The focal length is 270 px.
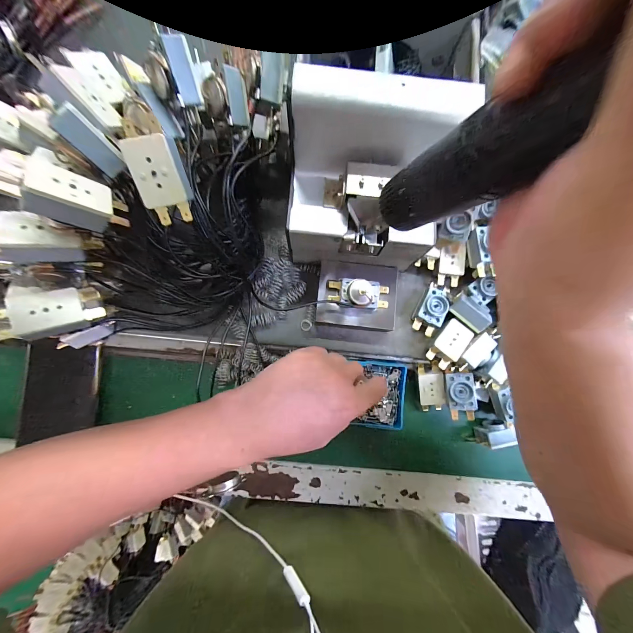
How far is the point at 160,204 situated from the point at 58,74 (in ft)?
0.328

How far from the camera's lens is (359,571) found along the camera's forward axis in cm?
25.6

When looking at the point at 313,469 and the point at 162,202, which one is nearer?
the point at 162,202

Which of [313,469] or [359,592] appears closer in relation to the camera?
[359,592]

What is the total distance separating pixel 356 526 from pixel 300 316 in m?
0.243

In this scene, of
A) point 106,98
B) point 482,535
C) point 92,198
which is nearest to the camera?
point 92,198

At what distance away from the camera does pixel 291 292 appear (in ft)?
0.953

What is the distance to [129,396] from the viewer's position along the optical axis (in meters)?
0.307

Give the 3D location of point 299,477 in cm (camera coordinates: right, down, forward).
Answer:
(-1.9, 18.0, 30.1)

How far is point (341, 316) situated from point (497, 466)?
241 millimetres

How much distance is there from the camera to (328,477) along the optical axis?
30.1 centimetres

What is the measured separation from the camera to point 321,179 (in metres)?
0.232

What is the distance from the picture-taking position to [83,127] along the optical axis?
0.542 ft

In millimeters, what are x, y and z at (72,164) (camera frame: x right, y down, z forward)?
(-164, -102, 180)

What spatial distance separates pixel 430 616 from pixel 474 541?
0.381m

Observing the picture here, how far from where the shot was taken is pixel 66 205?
6.12 inches

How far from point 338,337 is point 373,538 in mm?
217

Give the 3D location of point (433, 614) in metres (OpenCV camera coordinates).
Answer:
(0.094, 0.240, 0.216)

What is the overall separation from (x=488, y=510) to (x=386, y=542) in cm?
12.4

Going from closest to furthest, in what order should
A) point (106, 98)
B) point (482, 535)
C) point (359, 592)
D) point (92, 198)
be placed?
point (92, 198)
point (106, 98)
point (359, 592)
point (482, 535)

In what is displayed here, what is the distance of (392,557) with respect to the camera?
0.266 meters

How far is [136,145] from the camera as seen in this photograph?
0.528 ft

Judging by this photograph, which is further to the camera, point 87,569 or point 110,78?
point 87,569
